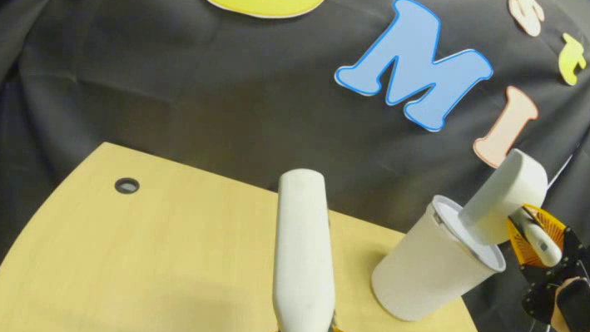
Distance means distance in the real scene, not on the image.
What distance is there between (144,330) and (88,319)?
92 mm

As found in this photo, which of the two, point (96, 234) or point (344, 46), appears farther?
point (344, 46)

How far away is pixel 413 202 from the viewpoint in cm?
80.9

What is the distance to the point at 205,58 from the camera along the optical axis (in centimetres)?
55.3

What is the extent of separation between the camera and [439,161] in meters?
0.744

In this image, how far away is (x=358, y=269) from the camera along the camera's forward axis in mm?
582

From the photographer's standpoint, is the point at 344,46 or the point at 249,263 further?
the point at 344,46

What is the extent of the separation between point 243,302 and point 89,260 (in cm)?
28.2

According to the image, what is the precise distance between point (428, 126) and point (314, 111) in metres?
0.333

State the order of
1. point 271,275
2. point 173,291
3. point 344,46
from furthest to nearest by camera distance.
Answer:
point 344,46 → point 271,275 → point 173,291

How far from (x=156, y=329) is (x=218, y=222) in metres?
0.292

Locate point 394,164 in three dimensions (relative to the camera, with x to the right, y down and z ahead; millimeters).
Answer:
(284, -13, 733)

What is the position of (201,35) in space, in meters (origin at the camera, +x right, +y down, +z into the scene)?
(-0.210, -0.354, 0.524)

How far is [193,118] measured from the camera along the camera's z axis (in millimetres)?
616

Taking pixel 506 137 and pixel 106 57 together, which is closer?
pixel 106 57

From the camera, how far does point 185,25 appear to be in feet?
1.652

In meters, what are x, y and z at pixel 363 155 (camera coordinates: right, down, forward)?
(0.185, -0.037, 0.711)

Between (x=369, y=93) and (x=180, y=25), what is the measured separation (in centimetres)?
49.4

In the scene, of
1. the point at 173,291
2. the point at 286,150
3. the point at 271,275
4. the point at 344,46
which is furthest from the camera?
the point at 286,150

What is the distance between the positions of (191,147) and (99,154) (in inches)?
10.17

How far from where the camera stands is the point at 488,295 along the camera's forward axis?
0.655 m

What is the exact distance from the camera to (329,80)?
0.609 metres

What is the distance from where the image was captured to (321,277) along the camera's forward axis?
12.5cm
